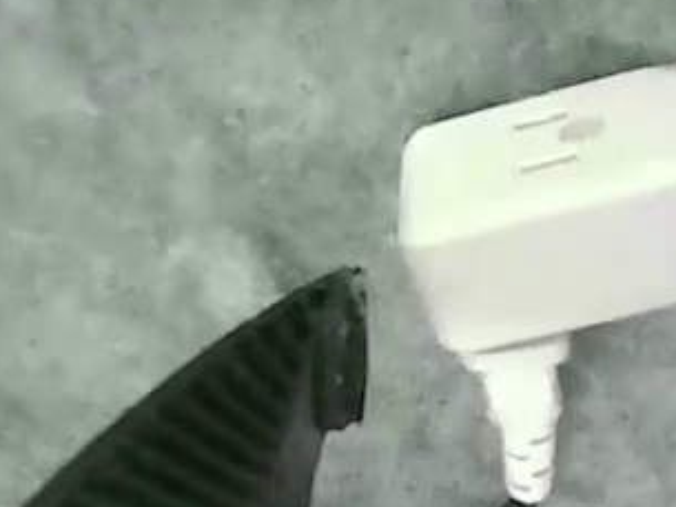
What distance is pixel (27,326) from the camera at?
about 16.8 cm
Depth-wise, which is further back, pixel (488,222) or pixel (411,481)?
pixel (411,481)
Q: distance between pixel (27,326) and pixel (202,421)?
about 7.1 cm
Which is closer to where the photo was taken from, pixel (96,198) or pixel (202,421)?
pixel (202,421)
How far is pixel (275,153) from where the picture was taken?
about 14.7 cm
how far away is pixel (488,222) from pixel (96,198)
about 6.5 cm
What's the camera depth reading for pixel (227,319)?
about 16.3 cm
